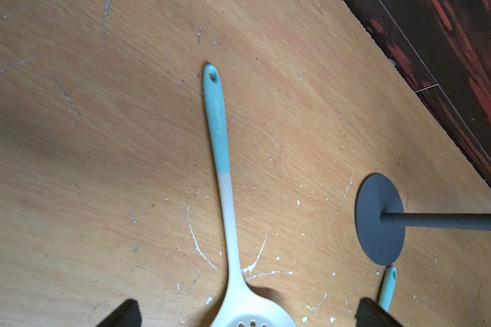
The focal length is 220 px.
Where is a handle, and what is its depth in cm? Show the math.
Position in the image: (212, 84)
Edges: (210, 64), (236, 285)
Apparent span = √((236 - 210)² + (285 - 64)²) = 223 px
True span ≈ 21.3 cm
Distance = focal length × true span / apparent span = 220 × 21.3 / 223 = 21.0 cm
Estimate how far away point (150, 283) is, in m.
0.189
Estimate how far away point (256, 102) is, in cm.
26.8
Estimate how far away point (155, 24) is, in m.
0.217
